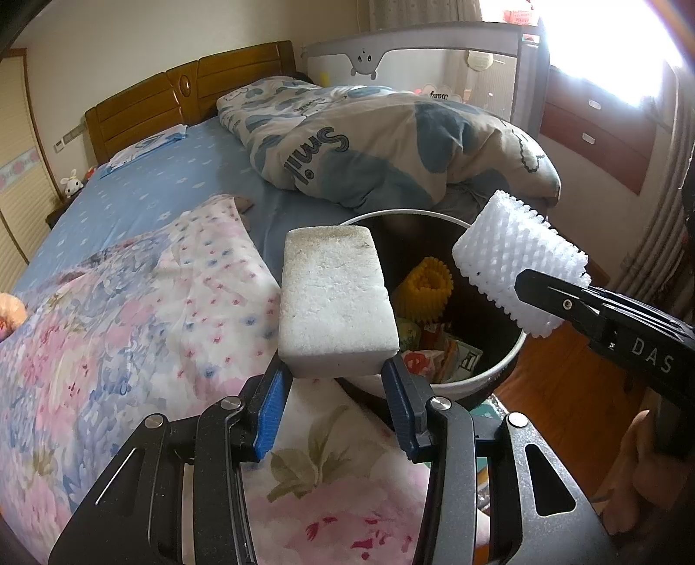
Straight-line distance, the floral quilt near (130, 330) to the bunched blue-and-beige duvet near (382, 144): 42.1 centimeters.
The camera is separated from the bunched blue-and-beige duvet near (382, 144) by 37.1 centimeters.
Along the camera's viewing axis, pixel (216, 152) is 89.9 centimeters out.
Of the floral quilt near (130, 330) and the white foam block near (335, 304), nearest the camera position is the white foam block.
The estimated depth of pixel (357, 502) from the camera is 11.7 centimeters.
Weighing pixel (485, 392) against pixel (440, 247) for camera distance, the nearer is pixel (485, 392).
The distance from the camera to pixel (408, 180) is 37.3 centimeters.
Pixel (405, 261) appears at a camera distance of 30.6 centimeters.
